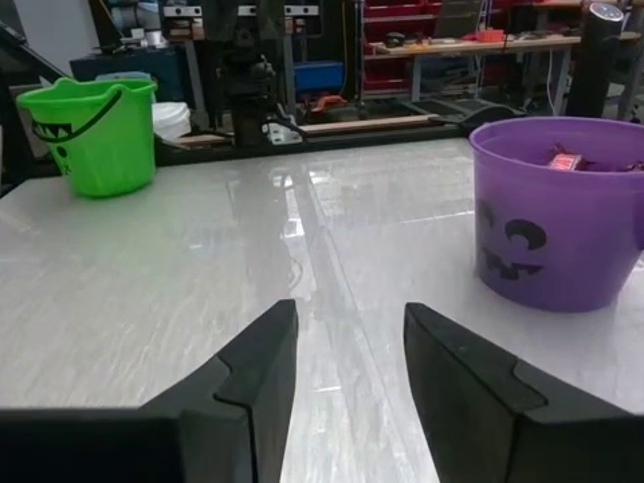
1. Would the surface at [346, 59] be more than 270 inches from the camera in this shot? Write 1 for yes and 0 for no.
0
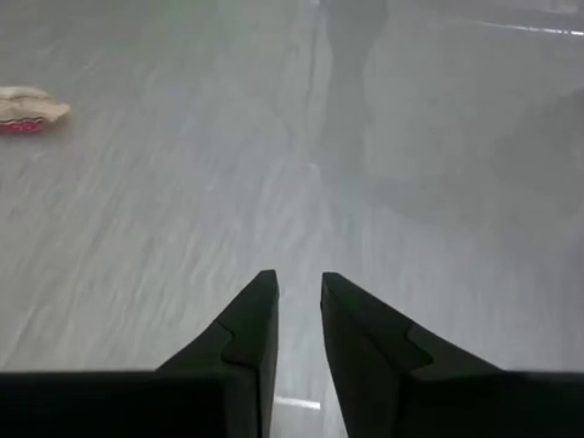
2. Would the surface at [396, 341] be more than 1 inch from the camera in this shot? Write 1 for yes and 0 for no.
1
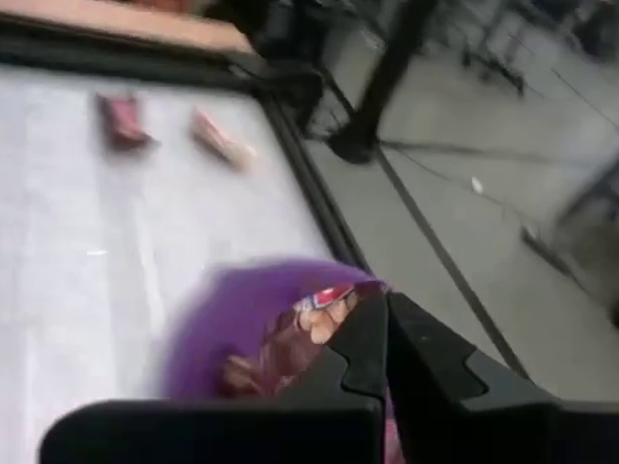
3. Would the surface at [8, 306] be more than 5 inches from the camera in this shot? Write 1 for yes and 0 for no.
1
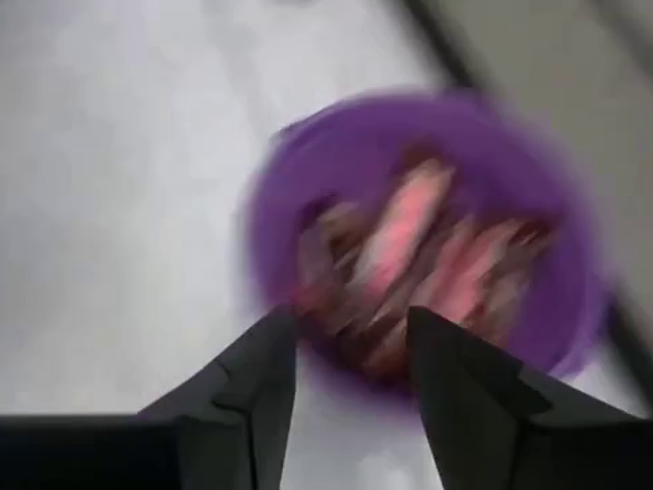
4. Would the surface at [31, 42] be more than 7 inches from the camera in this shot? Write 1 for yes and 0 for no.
1
